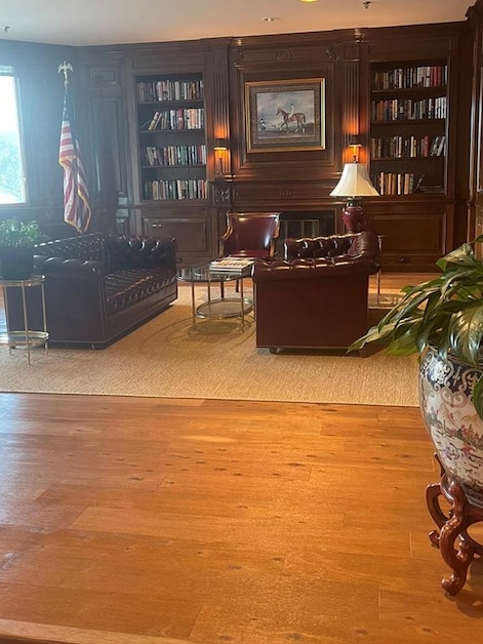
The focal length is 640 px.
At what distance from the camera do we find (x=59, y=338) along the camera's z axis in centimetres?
481

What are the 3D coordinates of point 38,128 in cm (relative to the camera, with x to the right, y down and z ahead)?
(-250, -239, 788)

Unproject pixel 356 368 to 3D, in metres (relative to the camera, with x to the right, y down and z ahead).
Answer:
(0.74, 0.30, 4.16)

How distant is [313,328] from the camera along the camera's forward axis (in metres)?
4.40

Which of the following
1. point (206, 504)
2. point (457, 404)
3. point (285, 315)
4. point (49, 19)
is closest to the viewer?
point (457, 404)

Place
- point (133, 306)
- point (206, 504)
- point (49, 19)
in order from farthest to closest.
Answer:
point (49, 19), point (133, 306), point (206, 504)

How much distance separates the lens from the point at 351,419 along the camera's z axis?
3321 mm

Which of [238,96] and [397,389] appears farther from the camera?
[238,96]

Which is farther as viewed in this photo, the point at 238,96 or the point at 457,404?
the point at 238,96

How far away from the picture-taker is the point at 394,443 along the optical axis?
3.03m

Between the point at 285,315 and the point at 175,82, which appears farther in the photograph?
the point at 175,82

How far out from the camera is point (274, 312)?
14.5 feet

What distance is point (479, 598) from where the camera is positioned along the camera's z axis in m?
1.98

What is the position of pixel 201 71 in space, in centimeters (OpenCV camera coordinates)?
(-49, -308, 777)

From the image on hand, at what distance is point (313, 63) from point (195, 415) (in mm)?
5433

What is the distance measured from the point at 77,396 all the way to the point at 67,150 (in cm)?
465

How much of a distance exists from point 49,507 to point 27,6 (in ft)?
17.0

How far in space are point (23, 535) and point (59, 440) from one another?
839mm

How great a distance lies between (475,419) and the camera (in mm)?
1790

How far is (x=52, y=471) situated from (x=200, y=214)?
5.57 meters

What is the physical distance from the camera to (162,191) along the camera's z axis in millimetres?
8238

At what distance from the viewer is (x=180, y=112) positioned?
26.2ft

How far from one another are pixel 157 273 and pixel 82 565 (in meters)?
3.79
